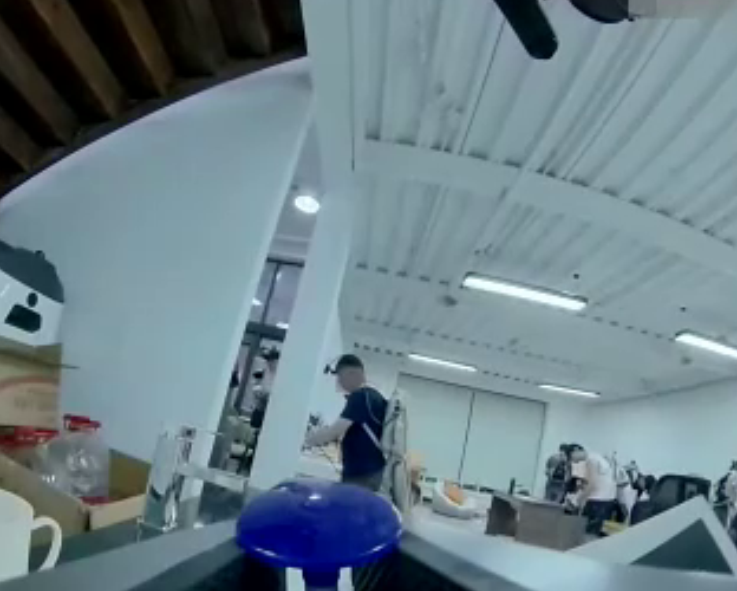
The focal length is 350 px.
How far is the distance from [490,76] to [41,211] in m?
2.405

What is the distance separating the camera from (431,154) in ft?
7.654

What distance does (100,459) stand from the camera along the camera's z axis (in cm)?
93.4

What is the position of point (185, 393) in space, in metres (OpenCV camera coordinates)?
(-0.657, 0.347, 1.145)

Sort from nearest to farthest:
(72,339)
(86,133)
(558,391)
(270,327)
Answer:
1. (72,339)
2. (86,133)
3. (558,391)
4. (270,327)

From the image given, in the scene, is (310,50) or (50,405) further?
(310,50)

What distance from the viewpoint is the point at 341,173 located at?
2.334 meters

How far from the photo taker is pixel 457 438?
465.9 centimetres

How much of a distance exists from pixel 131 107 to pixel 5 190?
80.8 cm

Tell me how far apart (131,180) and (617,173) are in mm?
2832

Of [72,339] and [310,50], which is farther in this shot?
[310,50]

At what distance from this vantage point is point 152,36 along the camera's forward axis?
4.190 ft

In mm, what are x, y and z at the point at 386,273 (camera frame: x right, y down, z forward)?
(196, -248, 3935)

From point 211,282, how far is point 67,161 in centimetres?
118.7

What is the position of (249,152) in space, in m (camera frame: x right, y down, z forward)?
(-0.532, -0.673, 1.556)

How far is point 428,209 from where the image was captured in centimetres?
294.3

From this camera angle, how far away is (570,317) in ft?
12.935

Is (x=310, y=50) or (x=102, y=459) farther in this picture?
(x=310, y=50)

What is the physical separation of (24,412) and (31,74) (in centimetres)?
145.8

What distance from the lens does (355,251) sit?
3812 millimetres

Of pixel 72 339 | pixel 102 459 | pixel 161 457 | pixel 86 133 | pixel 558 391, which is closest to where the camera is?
pixel 161 457

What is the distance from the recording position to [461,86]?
186.3 centimetres

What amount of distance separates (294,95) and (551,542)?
14.259 ft
